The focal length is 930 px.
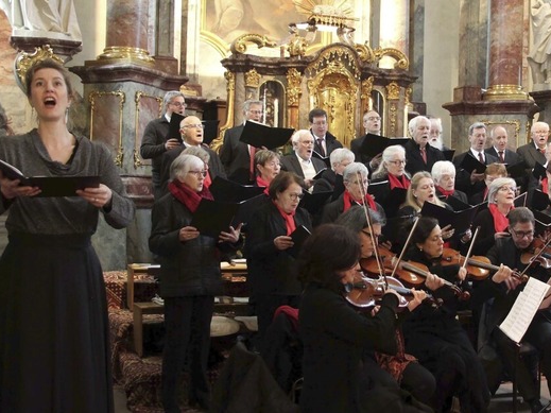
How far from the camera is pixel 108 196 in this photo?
3256 millimetres

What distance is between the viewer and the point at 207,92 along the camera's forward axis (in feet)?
39.2

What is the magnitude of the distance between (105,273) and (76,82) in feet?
8.47

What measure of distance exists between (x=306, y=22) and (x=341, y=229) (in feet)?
26.7

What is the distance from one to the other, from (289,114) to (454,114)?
110 inches

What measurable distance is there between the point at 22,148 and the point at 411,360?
2.71 m

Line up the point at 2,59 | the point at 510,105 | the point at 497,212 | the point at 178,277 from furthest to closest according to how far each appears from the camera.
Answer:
the point at 510,105 → the point at 2,59 → the point at 497,212 → the point at 178,277

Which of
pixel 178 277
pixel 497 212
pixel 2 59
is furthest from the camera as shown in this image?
pixel 2 59

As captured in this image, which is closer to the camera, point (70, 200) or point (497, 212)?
point (70, 200)

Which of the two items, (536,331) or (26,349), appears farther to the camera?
(536,331)

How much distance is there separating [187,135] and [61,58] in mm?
2231

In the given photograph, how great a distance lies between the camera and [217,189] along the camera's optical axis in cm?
590

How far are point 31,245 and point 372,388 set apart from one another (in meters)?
1.91

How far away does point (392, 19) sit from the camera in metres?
13.0

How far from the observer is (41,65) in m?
3.39

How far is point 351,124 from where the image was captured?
1146cm

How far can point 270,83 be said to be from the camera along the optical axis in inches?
439

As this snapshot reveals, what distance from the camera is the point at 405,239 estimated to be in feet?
19.4

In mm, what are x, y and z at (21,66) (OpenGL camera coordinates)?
(-2318, 1281, -8398)

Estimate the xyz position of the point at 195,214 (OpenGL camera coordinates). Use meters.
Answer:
(-0.46, -0.05, -5.31)

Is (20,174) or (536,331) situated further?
(536,331)

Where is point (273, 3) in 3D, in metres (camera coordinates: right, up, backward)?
(-0.03, 2.73, -12.47)

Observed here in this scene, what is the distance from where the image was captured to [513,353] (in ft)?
19.5
